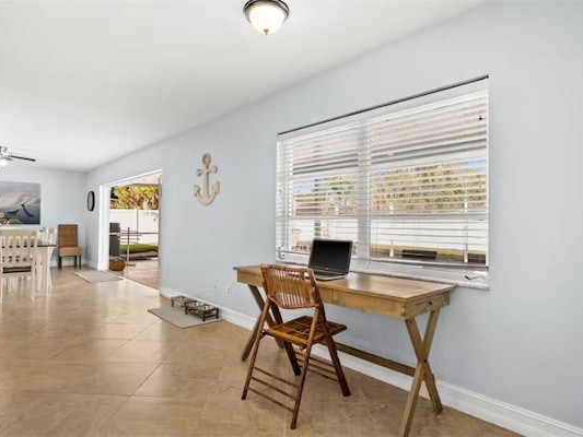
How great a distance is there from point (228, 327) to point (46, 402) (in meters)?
1.98

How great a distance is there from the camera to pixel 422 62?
280 cm

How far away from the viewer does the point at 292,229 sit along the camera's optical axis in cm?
379

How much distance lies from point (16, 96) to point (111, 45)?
1.83 m

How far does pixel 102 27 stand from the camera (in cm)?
267

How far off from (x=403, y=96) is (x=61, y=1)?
7.70ft

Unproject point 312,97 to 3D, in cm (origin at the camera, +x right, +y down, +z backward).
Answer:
(19, -110, -358)

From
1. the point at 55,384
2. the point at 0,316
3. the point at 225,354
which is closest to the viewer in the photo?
the point at 55,384

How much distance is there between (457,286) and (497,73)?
1350 millimetres

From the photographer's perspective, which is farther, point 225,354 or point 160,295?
point 160,295

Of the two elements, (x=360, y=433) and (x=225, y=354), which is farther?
(x=225, y=354)

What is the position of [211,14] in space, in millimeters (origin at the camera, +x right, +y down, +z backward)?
(-527, -1343, -2553)

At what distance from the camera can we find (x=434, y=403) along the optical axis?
2518 millimetres

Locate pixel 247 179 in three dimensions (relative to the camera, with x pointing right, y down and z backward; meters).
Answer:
(-0.48, -0.43, -4.27)

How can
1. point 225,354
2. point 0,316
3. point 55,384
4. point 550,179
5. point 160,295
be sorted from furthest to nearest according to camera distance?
point 160,295, point 0,316, point 225,354, point 55,384, point 550,179

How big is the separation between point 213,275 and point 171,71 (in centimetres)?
244

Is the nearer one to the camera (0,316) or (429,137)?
(429,137)

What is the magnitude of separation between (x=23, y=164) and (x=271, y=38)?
25.6 feet

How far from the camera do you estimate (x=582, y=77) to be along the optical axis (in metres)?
2.13

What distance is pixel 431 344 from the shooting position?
263 centimetres

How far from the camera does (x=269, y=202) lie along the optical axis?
3984 mm

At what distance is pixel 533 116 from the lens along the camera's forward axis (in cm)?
230

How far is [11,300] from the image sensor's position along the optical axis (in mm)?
5182
